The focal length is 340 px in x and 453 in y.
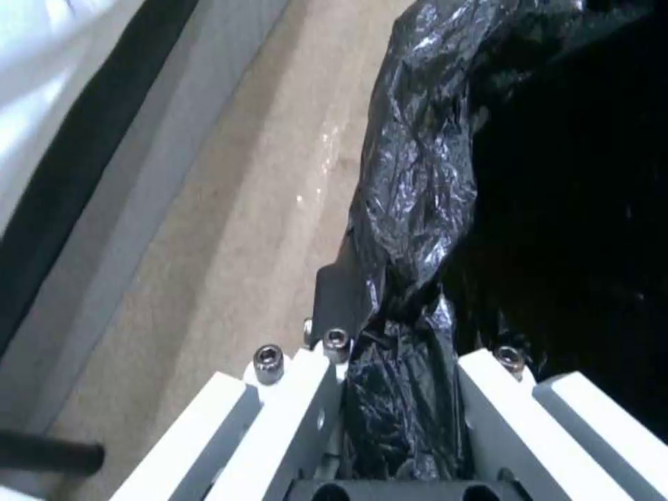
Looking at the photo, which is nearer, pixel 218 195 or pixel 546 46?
pixel 546 46

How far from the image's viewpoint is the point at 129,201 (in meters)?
0.466

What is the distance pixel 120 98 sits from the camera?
1.084 ft

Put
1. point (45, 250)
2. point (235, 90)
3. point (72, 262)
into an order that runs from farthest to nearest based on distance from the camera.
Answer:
point (235, 90) > point (72, 262) > point (45, 250)

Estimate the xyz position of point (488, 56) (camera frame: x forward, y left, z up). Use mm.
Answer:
(130, -58, 57)

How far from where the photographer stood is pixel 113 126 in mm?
331

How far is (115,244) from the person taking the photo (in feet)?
1.509

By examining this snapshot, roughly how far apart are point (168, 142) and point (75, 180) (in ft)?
0.735

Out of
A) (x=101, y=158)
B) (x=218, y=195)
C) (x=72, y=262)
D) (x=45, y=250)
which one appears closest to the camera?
(x=45, y=250)

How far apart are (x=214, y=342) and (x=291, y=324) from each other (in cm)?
10.6

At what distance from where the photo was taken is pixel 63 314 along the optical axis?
41.2 cm

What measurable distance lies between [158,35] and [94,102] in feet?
0.321

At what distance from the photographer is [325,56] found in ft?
2.216

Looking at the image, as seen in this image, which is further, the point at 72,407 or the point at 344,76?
the point at 344,76

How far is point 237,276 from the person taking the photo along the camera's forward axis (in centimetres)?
50.2

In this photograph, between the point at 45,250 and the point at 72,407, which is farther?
the point at 72,407

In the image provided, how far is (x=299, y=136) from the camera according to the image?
0.598 metres

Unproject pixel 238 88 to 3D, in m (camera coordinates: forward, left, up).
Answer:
(0.649, 0.186, 0.238)

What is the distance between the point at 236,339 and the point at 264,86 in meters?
0.377

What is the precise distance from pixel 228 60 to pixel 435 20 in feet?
1.834

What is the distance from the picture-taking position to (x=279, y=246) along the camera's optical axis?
517mm

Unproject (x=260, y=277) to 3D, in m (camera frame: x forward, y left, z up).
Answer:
(0.499, 0.110, -0.026)

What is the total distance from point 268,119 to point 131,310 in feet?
1.071
